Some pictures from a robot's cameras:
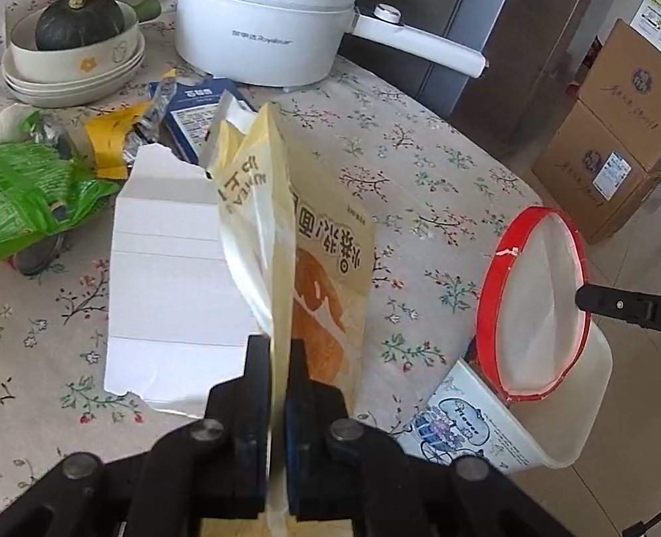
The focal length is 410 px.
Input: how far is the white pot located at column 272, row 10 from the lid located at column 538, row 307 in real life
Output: 37 centimetres
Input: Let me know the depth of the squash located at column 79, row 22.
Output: 29 centimetres
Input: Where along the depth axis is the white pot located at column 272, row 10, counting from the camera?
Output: 36 centimetres
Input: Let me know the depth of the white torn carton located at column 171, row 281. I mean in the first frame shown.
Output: 23 centimetres
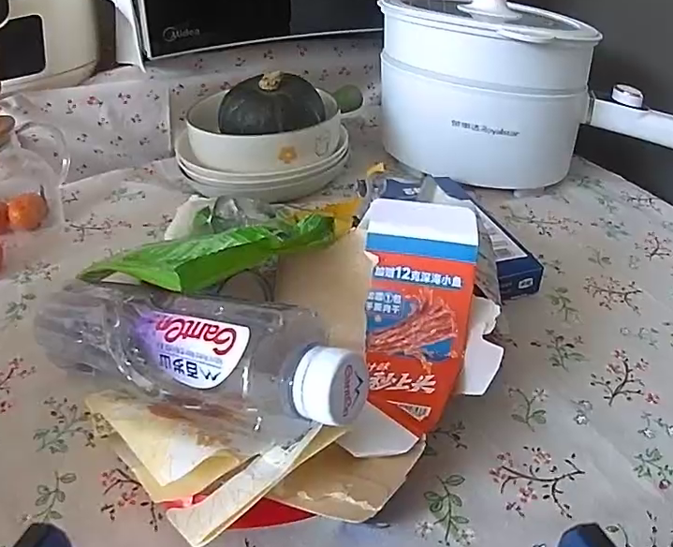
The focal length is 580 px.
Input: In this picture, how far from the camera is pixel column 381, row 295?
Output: 34 centimetres
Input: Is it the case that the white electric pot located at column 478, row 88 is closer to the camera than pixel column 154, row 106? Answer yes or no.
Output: yes
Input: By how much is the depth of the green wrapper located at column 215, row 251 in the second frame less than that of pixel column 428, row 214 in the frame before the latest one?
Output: 10 centimetres
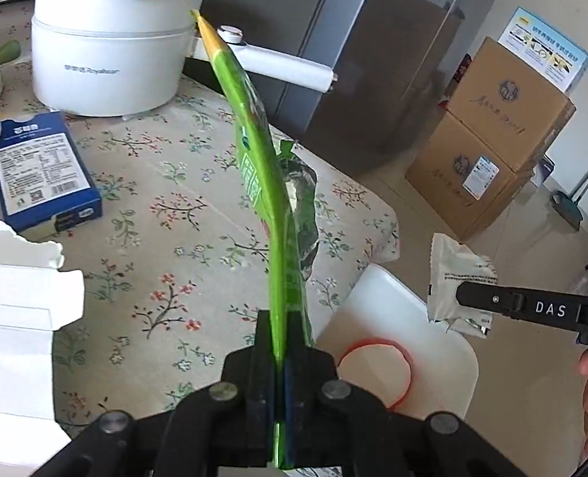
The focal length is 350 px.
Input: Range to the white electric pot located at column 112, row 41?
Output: 29 centimetres
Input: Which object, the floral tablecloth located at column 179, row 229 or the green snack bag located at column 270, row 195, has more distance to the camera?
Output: the floral tablecloth
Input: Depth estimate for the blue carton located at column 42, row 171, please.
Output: 25 centimetres
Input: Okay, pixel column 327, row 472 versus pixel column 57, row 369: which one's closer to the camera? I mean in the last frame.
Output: pixel column 57, row 369
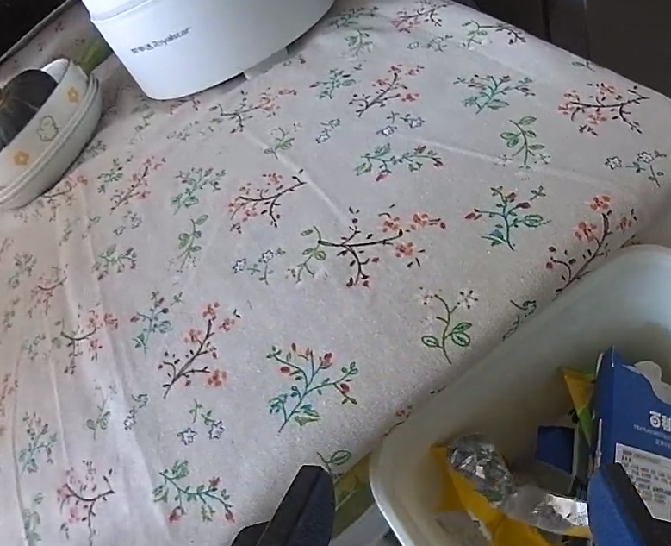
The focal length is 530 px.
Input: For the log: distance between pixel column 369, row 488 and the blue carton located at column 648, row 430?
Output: 17 centimetres
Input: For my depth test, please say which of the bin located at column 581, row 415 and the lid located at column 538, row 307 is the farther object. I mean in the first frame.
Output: the bin
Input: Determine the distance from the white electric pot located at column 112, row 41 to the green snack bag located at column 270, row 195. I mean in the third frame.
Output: 32 centimetres
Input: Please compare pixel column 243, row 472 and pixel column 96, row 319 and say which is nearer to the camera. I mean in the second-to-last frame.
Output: pixel column 96, row 319
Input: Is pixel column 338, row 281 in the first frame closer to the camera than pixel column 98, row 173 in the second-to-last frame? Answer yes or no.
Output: yes
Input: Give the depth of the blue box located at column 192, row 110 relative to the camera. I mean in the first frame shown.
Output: 35 centimetres
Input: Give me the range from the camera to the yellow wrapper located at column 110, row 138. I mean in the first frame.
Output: 27 centimetres
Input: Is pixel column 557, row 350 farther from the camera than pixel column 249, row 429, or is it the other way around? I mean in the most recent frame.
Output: pixel column 557, row 350
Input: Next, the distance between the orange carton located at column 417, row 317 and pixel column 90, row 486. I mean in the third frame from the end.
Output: 21 centimetres
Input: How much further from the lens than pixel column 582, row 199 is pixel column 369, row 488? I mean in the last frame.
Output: 5 centimetres
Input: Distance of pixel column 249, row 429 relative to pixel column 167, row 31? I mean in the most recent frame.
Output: 32 centimetres
